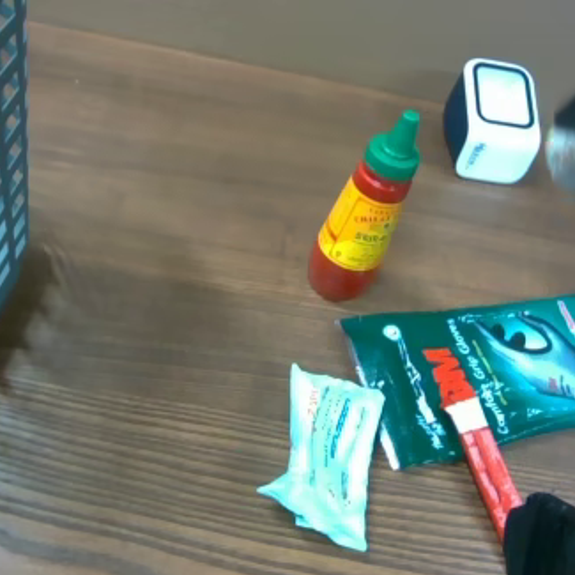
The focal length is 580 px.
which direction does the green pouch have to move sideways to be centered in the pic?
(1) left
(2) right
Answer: (1) left
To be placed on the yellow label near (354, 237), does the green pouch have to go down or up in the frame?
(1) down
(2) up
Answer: (2) up
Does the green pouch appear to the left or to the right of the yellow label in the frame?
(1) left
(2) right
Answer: (2) right
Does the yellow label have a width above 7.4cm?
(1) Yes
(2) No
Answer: (2) No
